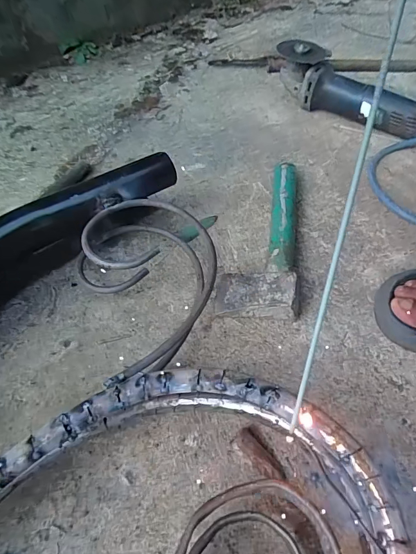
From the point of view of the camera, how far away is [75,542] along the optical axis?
29.3 cm

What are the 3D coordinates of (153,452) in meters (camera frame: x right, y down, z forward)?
(-0.050, 0.162, 0.333)

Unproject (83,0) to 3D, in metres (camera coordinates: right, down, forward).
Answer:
(-0.267, -0.591, 0.808)

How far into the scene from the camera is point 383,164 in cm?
59.7

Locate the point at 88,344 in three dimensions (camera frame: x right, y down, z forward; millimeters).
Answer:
(-132, 75, 403)

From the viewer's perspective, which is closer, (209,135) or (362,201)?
(362,201)

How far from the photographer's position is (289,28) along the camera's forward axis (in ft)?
3.147

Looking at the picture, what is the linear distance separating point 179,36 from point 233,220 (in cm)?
65.2

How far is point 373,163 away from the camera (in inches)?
23.27

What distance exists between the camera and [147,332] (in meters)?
0.411

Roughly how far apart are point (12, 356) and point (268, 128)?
55.0 centimetres

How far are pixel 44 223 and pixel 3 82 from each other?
0.559 m

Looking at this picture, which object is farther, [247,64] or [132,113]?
[247,64]

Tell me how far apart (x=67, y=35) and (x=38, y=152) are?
35.9 cm

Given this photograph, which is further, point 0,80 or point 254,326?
point 0,80

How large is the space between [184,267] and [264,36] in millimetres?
770

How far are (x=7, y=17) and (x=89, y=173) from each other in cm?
42.7

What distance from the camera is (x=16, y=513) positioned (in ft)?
1.006

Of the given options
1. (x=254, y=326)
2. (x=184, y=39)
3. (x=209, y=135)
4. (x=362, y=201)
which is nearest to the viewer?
(x=254, y=326)

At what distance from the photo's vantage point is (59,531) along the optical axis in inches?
11.72

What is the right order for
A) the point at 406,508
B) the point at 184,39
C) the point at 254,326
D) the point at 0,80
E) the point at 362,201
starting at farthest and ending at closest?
the point at 184,39
the point at 0,80
the point at 362,201
the point at 254,326
the point at 406,508

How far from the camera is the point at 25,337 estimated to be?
0.412 meters

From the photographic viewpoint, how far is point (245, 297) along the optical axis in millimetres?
412
